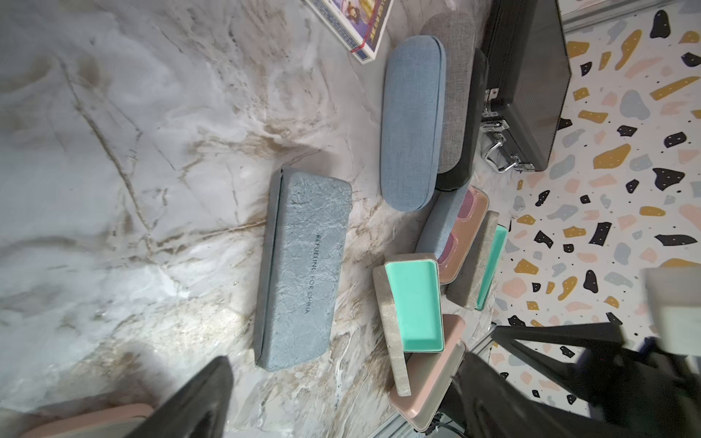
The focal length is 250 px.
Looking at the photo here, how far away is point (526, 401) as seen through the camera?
0.07 m

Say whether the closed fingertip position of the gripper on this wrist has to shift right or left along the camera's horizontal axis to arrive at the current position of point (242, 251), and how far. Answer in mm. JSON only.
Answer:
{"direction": "left", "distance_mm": 85}

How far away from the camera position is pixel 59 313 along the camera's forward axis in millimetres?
140

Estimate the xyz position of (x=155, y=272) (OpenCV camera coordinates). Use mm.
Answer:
(-128, 28, 165)

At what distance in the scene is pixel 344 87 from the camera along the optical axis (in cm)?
23.4

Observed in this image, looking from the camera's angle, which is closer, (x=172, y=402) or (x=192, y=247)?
(x=172, y=402)

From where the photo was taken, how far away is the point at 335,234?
219 mm

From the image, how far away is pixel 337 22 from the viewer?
0.20m

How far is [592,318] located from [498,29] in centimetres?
63.8

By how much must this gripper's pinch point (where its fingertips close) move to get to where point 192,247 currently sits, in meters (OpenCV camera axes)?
(-0.110, -0.037, 0.081)

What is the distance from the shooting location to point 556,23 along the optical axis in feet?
1.30

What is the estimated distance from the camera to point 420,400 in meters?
0.34

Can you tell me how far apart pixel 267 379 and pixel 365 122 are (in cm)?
26.2

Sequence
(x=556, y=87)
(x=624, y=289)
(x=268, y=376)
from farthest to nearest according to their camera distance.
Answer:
1. (x=624, y=289)
2. (x=556, y=87)
3. (x=268, y=376)

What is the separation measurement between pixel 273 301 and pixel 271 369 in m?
0.06

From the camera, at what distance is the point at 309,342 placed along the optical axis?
0.22 m

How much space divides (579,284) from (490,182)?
1.171ft

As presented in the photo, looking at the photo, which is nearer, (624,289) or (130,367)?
(130,367)

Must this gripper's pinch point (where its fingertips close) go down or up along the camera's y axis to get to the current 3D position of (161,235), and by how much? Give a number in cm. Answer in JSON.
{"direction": "up", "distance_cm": 4.6}

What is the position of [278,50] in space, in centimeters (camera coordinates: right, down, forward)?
(-5.2, -12.7, 18.8)

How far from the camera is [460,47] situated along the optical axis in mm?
256

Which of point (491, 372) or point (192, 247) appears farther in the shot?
point (192, 247)

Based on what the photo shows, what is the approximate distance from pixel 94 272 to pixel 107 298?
17mm

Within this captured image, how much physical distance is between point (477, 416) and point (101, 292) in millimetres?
206

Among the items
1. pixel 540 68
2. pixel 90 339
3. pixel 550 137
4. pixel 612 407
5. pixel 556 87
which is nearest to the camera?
pixel 90 339

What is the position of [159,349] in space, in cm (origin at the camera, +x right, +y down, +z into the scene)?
(-13.4, 8.2, 17.6)

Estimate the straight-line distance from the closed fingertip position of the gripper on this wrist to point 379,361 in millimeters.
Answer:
304
